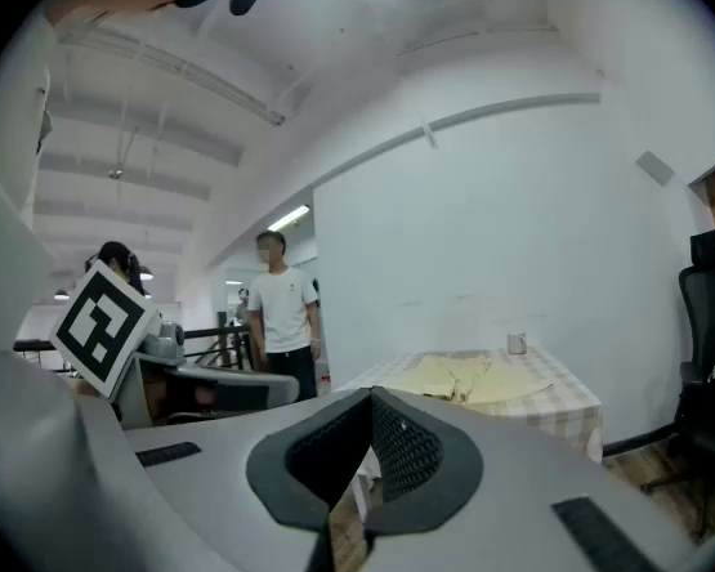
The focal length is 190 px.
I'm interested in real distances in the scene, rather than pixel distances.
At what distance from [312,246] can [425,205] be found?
2.754 meters

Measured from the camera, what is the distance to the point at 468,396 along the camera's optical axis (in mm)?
430

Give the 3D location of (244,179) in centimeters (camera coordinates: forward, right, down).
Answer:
(250.4, -169.2, -158.2)

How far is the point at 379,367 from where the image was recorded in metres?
0.879

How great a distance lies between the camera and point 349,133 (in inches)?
54.26

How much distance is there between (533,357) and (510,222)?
654 mm

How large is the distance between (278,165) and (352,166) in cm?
109.5

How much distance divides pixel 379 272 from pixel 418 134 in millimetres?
977

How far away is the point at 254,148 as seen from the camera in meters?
2.444

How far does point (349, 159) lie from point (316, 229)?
24.21 inches

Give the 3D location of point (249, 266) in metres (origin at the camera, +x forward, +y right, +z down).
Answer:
(4.311, -2.560, -0.484)

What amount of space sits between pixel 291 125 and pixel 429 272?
7.780 feet

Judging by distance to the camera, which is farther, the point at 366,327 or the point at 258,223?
the point at 258,223

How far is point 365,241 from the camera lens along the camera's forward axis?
128.5cm

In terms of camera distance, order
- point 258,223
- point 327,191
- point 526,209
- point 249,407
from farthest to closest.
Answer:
point 258,223 → point 327,191 → point 526,209 → point 249,407

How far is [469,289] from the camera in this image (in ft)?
2.976

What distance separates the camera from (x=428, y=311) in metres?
1.024

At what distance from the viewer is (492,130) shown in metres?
0.826

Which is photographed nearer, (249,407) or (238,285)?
(249,407)

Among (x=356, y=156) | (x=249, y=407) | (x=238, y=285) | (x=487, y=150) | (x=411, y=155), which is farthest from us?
(x=238, y=285)

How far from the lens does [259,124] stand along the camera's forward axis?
2.218 metres

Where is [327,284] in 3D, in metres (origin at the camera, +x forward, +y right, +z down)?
(1.457, -0.223, -0.015)

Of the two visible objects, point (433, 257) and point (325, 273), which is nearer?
point (433, 257)
